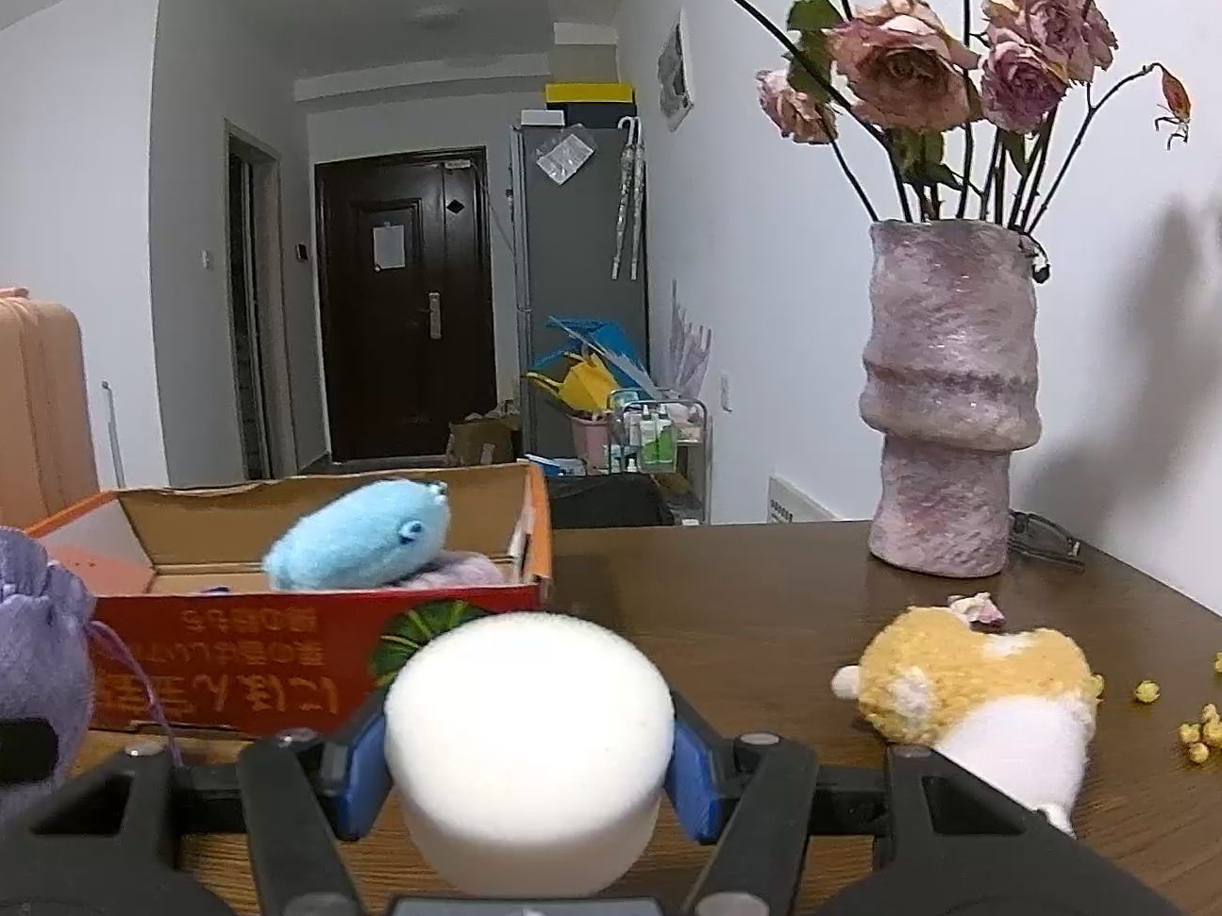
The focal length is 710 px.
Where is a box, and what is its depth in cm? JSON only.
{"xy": [302, 672], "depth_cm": 26.9}
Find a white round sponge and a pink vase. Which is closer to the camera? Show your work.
White round sponge: at (528, 747), depth ≈ 11.4 cm
Pink vase: at (948, 426), depth ≈ 38.5 cm
Compare the depths: 11.4 < 38.5
Closer to the camera: white round sponge
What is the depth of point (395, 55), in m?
3.567
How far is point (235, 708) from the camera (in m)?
0.275
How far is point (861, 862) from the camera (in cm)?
19.3
